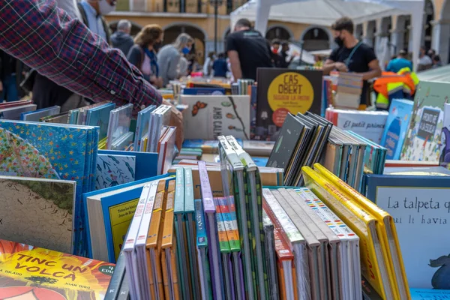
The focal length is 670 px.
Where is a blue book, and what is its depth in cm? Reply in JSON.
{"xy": [108, 209], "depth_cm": 157.0}
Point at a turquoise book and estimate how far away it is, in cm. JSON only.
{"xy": [397, 127], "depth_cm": 255.5}
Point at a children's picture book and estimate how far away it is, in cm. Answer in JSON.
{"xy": [426, 123], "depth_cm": 232.0}
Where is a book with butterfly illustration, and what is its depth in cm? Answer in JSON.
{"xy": [216, 116], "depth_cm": 279.0}
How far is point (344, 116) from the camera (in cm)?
257.0
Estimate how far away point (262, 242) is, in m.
1.431
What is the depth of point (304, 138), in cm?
179.6
